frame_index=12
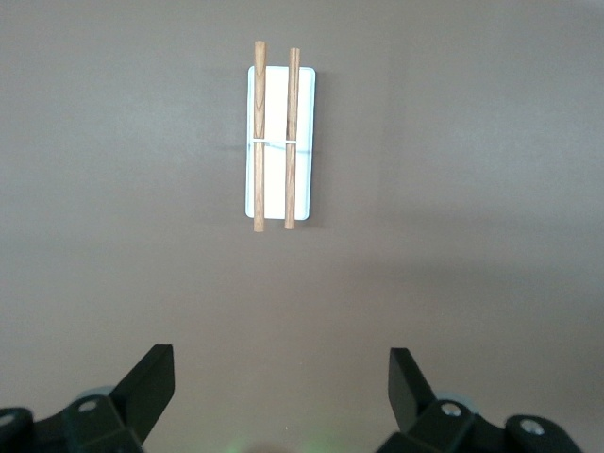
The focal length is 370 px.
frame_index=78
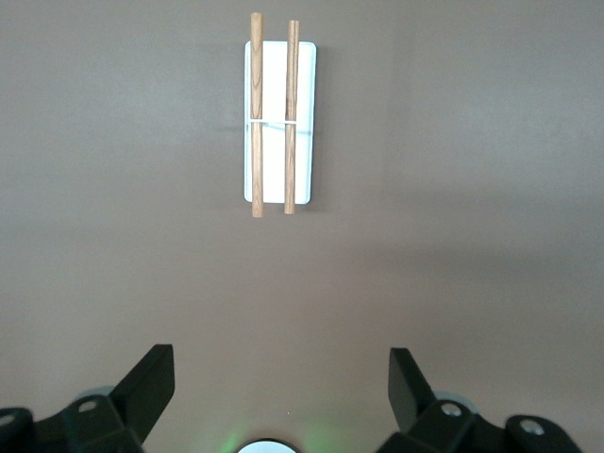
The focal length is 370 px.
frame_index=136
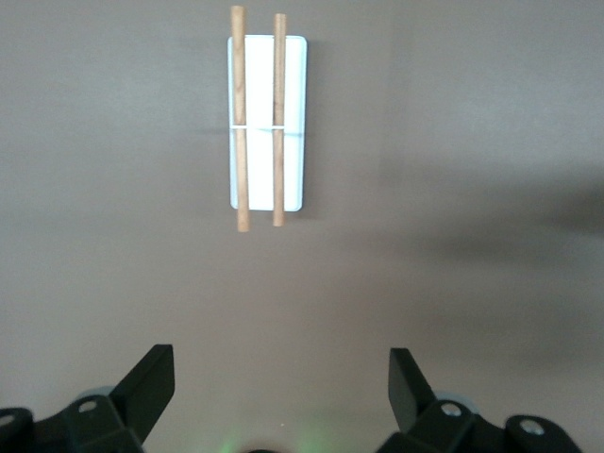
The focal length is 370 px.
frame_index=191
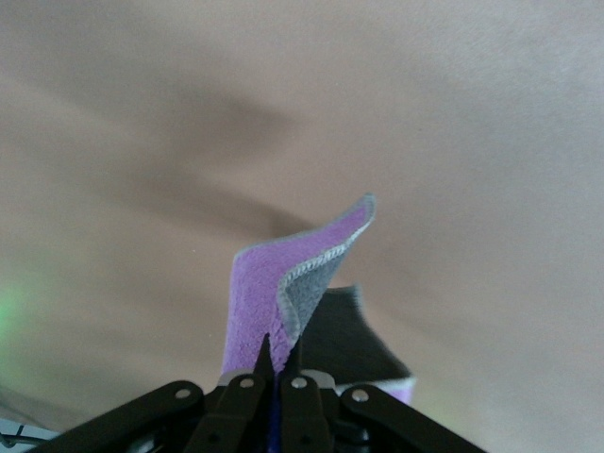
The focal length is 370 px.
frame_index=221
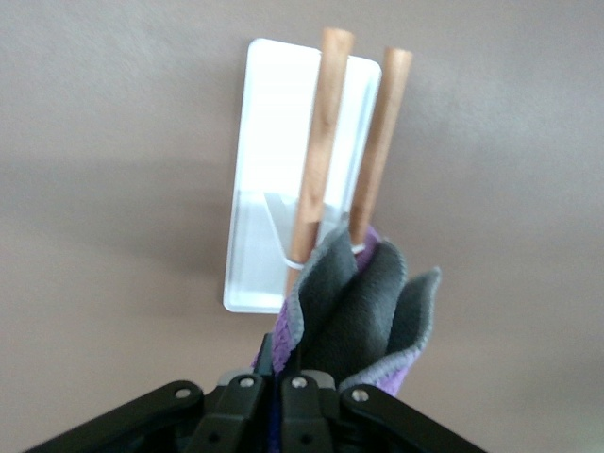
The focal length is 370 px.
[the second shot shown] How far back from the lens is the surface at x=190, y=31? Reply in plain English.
Somewhere near 53.7 centimetres.
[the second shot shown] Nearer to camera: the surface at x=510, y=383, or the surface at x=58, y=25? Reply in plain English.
I'd say the surface at x=58, y=25.
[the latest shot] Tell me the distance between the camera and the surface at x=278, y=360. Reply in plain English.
Depth: 13.5 centimetres.
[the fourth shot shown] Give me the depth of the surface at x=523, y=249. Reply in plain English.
Approximately 30.4 centimetres.
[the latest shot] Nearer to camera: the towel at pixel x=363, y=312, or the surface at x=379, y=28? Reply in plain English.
The towel at pixel x=363, y=312 is the nearer one.
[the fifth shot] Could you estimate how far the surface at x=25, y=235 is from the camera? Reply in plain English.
Around 29.4 centimetres.
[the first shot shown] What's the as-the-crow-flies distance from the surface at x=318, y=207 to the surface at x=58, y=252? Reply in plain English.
I get 45.8 centimetres.
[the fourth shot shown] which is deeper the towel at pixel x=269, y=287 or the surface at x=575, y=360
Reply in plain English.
the surface at x=575, y=360
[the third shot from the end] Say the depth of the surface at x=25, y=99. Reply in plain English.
I'd say 51.6 centimetres.
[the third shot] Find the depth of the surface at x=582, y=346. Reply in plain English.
Its depth is about 59.0 centimetres.
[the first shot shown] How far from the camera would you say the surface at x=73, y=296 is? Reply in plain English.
64.4 centimetres from the camera.
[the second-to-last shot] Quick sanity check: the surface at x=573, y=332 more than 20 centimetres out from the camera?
yes
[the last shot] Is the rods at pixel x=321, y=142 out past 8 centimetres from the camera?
yes
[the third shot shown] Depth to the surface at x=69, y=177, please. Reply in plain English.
54.3 centimetres or so.
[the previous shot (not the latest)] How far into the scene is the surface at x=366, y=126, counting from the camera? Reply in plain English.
Maybe 24.9 centimetres.
